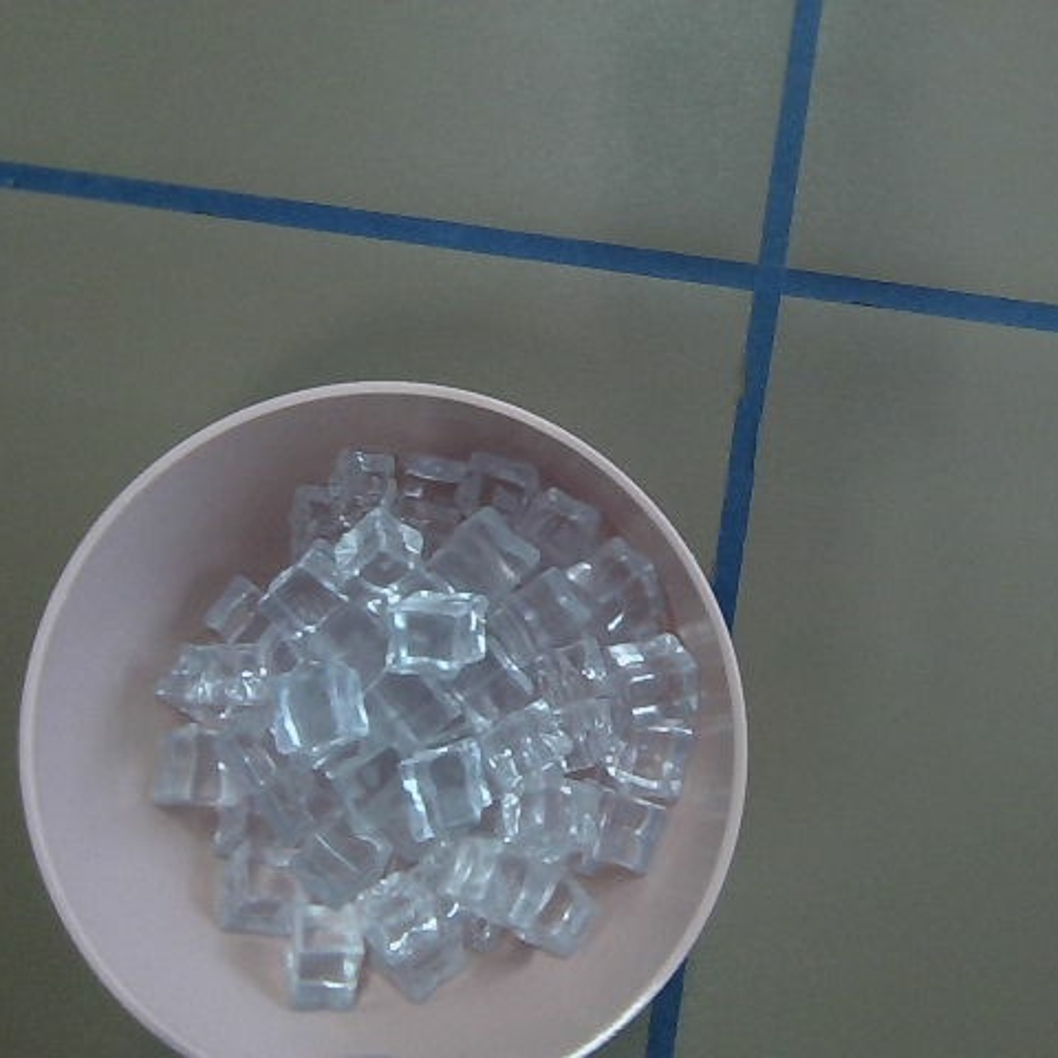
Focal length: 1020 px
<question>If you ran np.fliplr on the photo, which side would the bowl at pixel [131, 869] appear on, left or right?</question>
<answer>right</answer>
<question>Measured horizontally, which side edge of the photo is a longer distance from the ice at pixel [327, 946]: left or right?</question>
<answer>right</answer>
